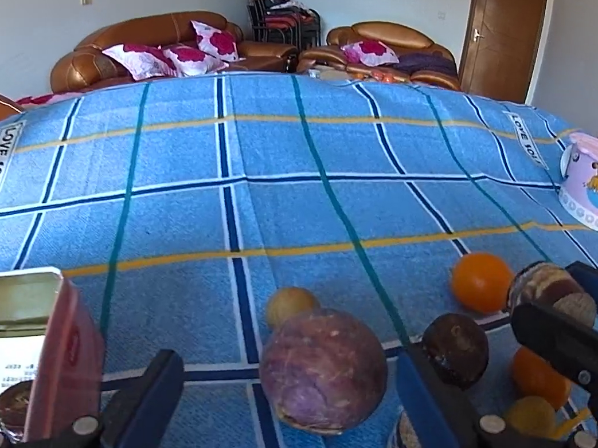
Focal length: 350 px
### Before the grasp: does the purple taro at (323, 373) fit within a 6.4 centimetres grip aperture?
Yes.

